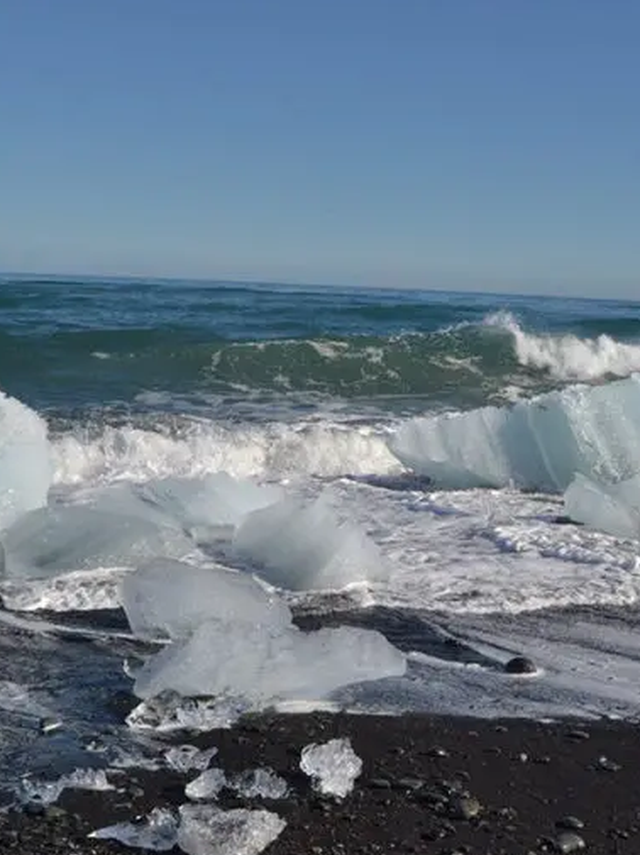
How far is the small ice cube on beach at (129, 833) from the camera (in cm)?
296.7
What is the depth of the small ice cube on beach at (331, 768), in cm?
335.2
